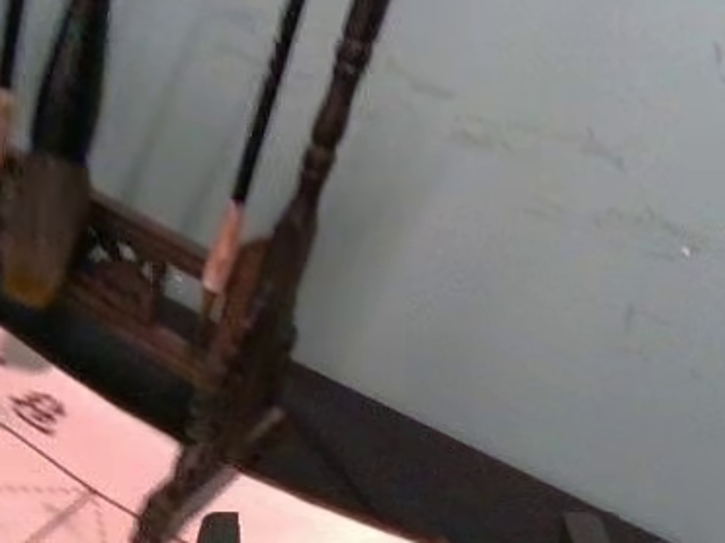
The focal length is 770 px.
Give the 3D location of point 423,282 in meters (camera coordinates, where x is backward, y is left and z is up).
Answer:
(-0.424, -0.033, -0.006)

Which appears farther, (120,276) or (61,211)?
(120,276)

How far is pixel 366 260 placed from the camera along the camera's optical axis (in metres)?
0.432

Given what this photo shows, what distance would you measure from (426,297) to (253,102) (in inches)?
5.73

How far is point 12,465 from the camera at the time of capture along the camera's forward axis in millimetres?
315

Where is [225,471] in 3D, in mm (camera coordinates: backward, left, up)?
(-335, 60, -88)

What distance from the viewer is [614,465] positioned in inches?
16.30

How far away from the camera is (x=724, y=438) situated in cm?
39.4

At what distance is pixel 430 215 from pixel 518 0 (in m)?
0.115

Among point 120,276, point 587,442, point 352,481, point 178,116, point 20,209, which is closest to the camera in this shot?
point 20,209

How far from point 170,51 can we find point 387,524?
0.284m

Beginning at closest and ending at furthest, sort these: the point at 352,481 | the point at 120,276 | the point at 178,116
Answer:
the point at 120,276
the point at 352,481
the point at 178,116

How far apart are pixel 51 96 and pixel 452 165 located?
0.198 meters

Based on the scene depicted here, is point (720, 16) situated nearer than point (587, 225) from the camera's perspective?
Yes

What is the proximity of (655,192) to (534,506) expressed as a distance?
172mm

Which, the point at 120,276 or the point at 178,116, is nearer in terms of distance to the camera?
the point at 120,276

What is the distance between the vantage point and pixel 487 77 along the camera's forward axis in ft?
1.268

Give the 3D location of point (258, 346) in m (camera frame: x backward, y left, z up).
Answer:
(-0.307, 0.041, -0.030)

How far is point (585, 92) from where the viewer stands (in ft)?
1.227

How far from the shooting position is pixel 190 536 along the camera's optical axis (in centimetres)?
31.6

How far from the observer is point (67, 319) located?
41.9 centimetres

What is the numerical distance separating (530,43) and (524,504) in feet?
0.766

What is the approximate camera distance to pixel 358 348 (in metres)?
0.446
